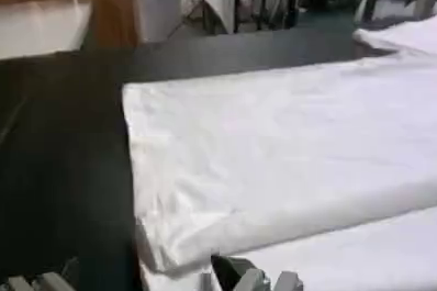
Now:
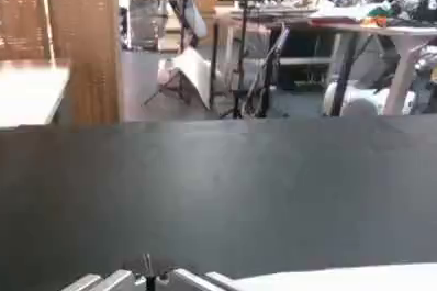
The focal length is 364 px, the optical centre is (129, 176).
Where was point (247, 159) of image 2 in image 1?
[228, 64]
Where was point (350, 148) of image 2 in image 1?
[312, 51]
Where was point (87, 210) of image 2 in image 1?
[108, 102]
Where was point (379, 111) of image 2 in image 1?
hidden
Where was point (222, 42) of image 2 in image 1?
out of view
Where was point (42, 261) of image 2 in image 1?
[80, 130]
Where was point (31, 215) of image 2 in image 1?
[70, 108]
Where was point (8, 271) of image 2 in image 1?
[60, 135]
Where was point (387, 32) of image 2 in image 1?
out of view
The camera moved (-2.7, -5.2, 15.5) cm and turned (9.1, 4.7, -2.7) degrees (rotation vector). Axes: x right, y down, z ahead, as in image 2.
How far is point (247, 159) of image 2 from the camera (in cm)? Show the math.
Match in image 1: (228, 64)
Lens distortion: small
Without the rotation = (228, 64) rotated by (-9.1, -4.7, 2.7) degrees = (197, 130)
Disparity in x = 197 − 247 = -50 px
Pixels from centre = 197 − 129 = 68 px
Depth = (focal length × move right − pixels from centre × move ahead) ÷ disparity = (364 × (-2.7) − 68 × 15.5) ÷ (-50) = (-982.8 − 1054) ÷ (-50) = -2036.8 ÷ (-50) = 40.7 cm
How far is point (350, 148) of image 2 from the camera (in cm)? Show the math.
Match in image 1: (312, 51)
Lens distortion: small
Without the rotation = (312, 51) rotated by (-9.1, -4.7, 2.7) degrees = (274, 123)
Disparity in x = 274 − 350 = -76 px
Pixels from centre = 274 − 129 = 145 px
Depth = (focal length × move right − pixels from centre × move ahead) ÷ disparity = (364 × (-2.7) − 145 × 15.5) ÷ (-76) = (-982.8 − 2247.5) ÷ (-76) = -3230.3 ÷ (-76) = 42.5 cm
